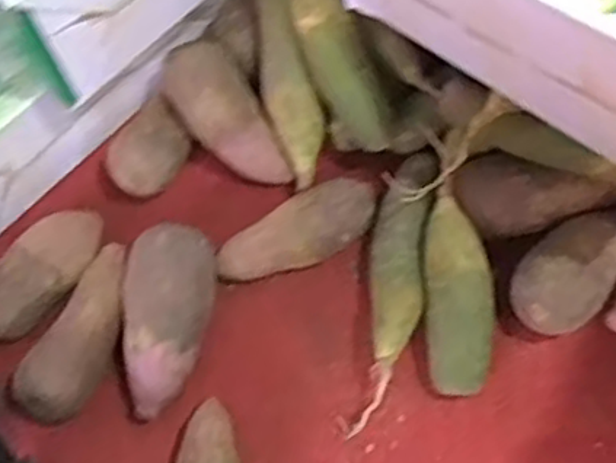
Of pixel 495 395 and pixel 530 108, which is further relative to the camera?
pixel 495 395

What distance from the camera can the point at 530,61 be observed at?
589 millimetres

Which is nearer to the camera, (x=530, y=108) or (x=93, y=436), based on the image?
(x=530, y=108)

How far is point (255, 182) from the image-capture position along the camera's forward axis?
825 mm

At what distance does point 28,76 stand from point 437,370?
1.462ft

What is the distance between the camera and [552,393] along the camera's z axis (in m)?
0.749

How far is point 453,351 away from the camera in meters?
0.714

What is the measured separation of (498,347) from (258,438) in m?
0.232

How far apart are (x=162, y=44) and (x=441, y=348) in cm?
40.7

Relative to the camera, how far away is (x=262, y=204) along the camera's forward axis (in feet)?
2.691

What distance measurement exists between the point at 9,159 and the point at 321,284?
0.307 meters

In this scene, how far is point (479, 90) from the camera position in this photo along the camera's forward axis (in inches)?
27.60

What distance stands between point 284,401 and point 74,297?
0.692 feet

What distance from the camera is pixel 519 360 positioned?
76.0 centimetres

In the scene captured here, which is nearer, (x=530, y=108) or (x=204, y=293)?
(x=530, y=108)

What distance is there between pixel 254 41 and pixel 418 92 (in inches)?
6.63

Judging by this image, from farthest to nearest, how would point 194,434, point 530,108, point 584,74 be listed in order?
point 194,434 > point 530,108 > point 584,74

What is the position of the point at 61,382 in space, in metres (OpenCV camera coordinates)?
(-0.207, 0.127, 0.718)

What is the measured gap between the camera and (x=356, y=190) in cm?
80.0

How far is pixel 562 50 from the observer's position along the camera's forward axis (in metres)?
0.552

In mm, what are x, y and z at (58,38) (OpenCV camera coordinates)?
(-195, -151, 656)

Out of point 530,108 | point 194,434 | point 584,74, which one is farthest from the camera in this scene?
point 194,434

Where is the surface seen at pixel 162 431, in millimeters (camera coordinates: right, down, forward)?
(-128, 177, 753)
